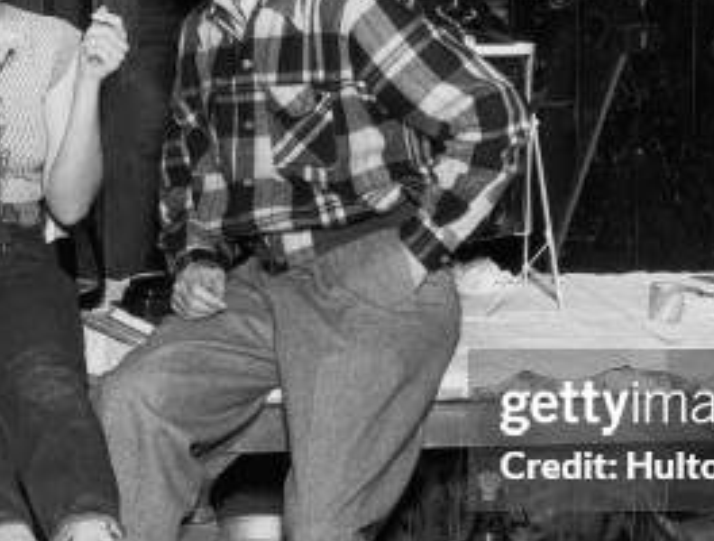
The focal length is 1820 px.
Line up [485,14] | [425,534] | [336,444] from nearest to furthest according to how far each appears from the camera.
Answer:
[336,444] < [425,534] < [485,14]

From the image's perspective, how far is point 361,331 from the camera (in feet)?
10.2

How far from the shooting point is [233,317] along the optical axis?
126 inches

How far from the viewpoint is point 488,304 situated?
3642mm

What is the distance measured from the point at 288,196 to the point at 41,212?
0.48 m

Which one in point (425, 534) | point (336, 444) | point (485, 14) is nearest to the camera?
point (336, 444)

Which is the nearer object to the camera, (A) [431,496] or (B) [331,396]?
(B) [331,396]

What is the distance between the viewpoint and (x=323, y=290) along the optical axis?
10.4ft

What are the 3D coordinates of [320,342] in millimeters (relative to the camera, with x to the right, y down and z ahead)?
(-62, 122, 3096)

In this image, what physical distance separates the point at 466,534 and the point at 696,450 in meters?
0.76

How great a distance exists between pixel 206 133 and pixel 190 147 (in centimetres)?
6

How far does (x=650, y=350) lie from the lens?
3.42 meters

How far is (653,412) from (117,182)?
3734 millimetres

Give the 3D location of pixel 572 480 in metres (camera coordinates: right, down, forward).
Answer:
(0.44, 0.43, 3.73)

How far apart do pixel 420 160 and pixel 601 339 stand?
527 millimetres

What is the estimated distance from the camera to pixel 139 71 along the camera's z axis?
21.4ft

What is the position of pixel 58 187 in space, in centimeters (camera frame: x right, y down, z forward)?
(-54, -15, 330)

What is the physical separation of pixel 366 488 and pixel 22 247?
774mm

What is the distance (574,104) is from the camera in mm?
7309

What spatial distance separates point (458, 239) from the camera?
314cm

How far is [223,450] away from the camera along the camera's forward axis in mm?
3214

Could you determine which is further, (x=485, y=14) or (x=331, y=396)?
(x=485, y=14)

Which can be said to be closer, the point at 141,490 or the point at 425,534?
the point at 141,490
